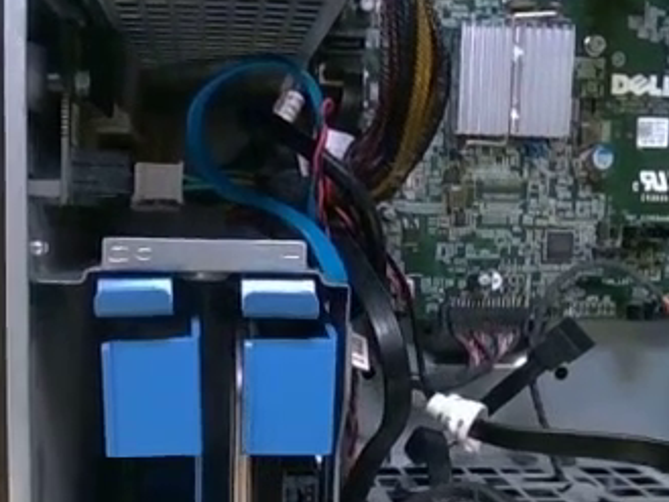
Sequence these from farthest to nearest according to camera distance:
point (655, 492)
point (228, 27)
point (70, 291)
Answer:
point (655, 492), point (228, 27), point (70, 291)

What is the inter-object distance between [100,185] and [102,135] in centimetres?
2.2

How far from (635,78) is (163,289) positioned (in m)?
0.23

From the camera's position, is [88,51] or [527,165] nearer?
[88,51]

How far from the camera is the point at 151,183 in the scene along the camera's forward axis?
22.0 centimetres

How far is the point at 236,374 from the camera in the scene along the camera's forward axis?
17.6 centimetres

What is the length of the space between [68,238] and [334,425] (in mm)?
74

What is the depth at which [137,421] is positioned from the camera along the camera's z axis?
17.0 centimetres

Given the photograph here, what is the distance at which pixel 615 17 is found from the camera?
0.33 m

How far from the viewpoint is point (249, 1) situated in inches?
6.70

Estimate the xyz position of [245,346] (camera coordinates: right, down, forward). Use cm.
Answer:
(-2.0, 2.1, 17.3)

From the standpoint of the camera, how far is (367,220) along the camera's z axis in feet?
0.78

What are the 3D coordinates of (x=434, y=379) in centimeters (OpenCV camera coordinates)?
(3.8, 5.0, 31.6)

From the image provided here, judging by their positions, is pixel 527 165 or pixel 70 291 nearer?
pixel 70 291

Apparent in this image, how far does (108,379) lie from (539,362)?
186 mm

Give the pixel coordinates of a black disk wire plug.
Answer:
(560, 348)

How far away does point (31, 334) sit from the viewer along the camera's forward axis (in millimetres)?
156

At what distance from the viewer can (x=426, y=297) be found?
31.9 centimetres
